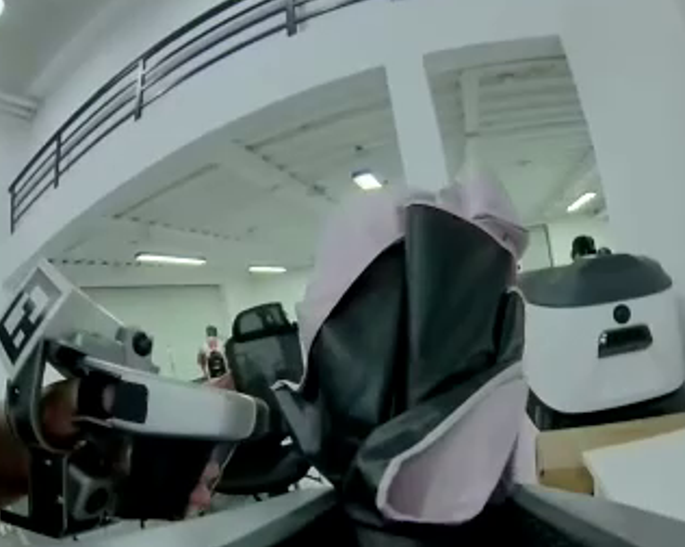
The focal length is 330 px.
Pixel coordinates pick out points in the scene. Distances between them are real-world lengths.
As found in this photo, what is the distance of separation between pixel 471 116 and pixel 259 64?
69.21 inches

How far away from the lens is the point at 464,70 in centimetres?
198.3

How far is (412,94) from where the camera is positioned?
5.864 ft

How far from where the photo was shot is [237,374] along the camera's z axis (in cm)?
186.5

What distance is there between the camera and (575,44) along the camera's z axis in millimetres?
1308

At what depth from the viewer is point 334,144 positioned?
310.7 centimetres

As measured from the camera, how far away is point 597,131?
1306 millimetres

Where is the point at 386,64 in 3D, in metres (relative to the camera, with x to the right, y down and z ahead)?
(0.219, -1.285, 1.864)

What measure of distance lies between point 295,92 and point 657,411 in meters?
2.51

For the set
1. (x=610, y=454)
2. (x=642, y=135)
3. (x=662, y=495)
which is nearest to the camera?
(x=662, y=495)

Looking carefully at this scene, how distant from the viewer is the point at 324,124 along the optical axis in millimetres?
2769

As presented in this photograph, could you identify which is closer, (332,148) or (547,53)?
(547,53)

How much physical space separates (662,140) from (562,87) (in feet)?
6.46

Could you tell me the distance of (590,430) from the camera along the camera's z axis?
0.56m

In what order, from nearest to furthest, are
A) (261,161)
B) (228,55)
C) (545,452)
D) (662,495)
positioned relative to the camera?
(662,495) < (545,452) < (228,55) < (261,161)

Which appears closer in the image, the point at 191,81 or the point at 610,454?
the point at 610,454

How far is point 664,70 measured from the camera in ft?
2.28

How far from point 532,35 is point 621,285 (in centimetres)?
171.9

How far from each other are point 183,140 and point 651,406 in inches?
127.02

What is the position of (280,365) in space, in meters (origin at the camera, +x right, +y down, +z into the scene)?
(-0.360, 0.511, 1.827)

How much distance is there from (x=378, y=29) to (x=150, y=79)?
237.0 cm

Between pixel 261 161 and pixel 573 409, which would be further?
pixel 261 161

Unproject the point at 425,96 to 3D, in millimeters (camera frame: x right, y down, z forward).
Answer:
(436, -1028, 1756)
